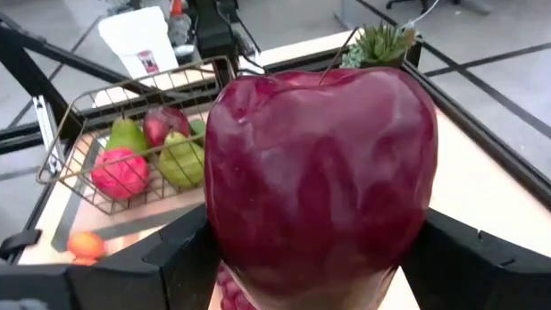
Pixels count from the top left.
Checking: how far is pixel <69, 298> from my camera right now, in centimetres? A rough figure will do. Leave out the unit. 4
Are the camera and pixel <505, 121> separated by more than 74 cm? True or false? true
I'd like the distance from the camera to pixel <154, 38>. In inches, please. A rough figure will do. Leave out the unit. 79
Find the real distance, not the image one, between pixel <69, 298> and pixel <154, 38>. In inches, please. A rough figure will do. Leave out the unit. 90
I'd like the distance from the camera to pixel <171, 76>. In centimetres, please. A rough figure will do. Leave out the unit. 76
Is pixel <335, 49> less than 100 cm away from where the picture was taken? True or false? true
